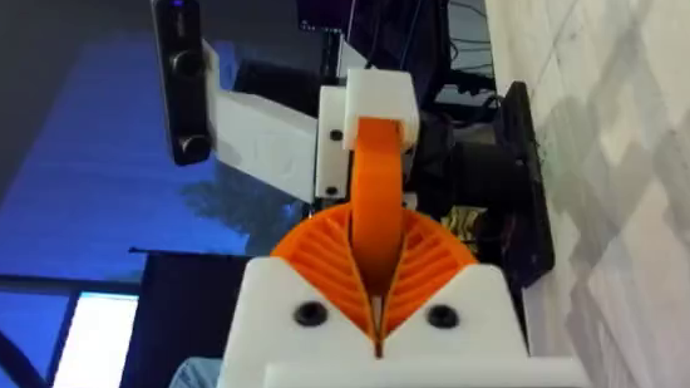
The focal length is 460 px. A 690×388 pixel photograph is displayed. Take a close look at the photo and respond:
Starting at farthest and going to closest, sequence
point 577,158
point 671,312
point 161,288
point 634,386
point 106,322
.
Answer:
point 106,322 > point 161,288 > point 577,158 > point 634,386 > point 671,312

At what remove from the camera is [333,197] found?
290 mm

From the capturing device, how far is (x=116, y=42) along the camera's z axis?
266.1 cm

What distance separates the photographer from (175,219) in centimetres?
237.0

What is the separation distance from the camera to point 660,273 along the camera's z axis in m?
0.247

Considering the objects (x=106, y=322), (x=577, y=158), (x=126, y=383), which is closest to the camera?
(x=577, y=158)

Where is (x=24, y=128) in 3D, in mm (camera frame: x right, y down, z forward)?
(-1679, -344, 2479)

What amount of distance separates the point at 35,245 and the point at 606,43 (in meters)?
2.639

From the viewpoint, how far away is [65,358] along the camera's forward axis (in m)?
2.183

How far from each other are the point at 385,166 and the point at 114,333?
2430 mm

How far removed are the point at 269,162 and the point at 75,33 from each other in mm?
2913

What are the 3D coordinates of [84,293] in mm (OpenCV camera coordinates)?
(-1243, 474, 2260)

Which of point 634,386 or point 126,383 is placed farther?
point 126,383

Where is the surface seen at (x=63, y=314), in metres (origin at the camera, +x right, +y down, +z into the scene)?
(-1.332, 0.571, 2.243)

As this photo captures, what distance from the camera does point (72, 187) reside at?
7.860 ft

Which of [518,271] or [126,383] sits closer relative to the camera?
[518,271]

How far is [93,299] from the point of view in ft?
7.421

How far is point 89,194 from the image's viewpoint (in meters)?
2.391

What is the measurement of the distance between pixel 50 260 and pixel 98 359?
0.539m

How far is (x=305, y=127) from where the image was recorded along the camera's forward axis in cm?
29.7

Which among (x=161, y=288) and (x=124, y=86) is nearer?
(x=161, y=288)

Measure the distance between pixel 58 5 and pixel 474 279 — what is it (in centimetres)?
328.8

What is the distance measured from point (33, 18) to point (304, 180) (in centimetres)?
311.0
